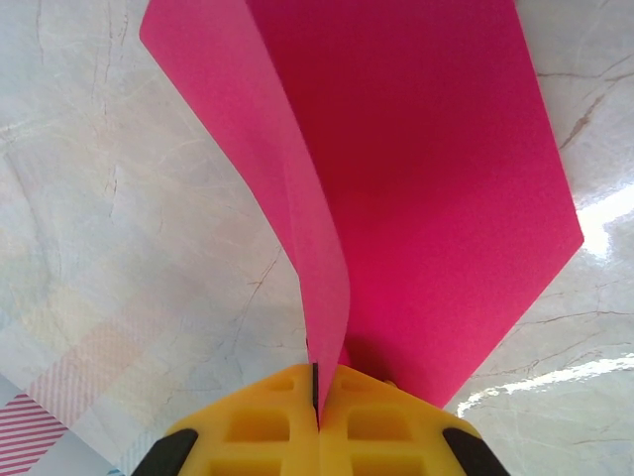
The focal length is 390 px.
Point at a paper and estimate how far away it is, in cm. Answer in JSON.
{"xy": [383, 128], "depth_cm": 10.2}
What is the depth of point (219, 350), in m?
0.221
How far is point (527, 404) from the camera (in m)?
0.144
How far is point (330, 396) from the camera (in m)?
0.074
